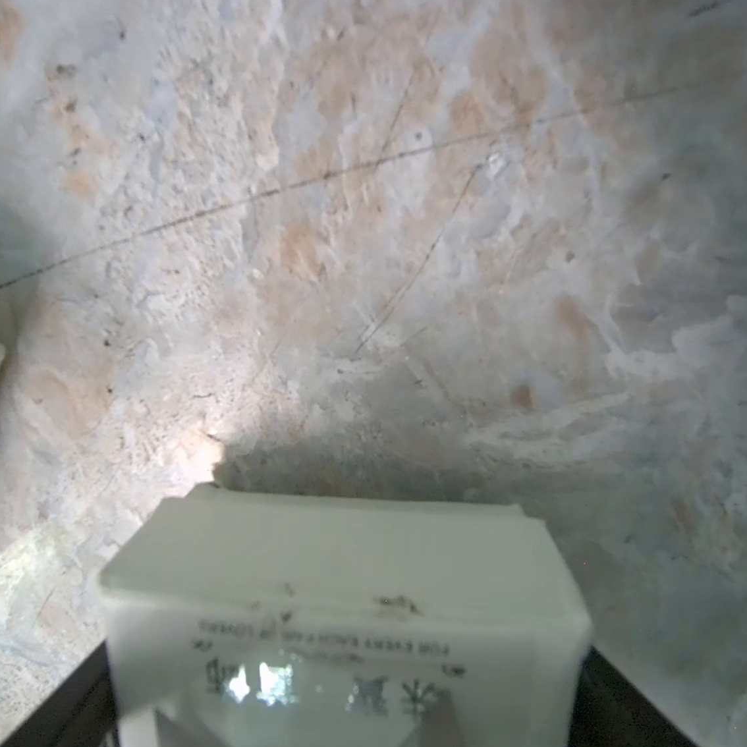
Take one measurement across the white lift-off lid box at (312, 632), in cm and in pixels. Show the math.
True size ≈ 7.1 cm
Edges: (108, 629), (590, 638)
Size in the image = √((590 − 108)² + (638 − 629)²) = 482 px
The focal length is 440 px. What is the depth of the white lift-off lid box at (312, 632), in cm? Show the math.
Distance = focal length × true size ÷ size in the image = 440 × 7.1 ÷ 482 = 6.5 cm
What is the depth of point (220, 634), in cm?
6.5
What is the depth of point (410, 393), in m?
0.096
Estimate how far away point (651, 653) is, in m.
0.099
